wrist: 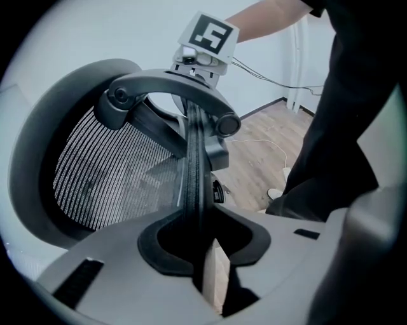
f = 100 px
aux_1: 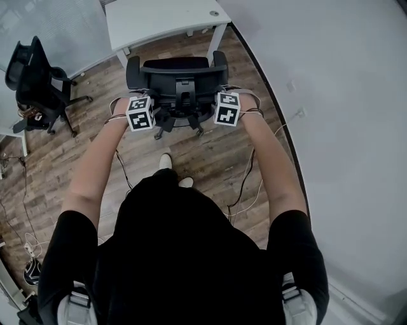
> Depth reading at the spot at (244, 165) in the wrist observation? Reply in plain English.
Somewhere near 1170 millimetres.
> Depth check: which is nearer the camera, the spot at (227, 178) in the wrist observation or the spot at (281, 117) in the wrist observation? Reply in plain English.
I'd say the spot at (227, 178) in the wrist observation.
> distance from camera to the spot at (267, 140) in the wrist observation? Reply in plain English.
1228 millimetres, roughly.
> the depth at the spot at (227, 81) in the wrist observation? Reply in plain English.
Its depth is about 1073 millimetres.
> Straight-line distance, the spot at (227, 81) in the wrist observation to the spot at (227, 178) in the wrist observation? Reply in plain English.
1311 millimetres
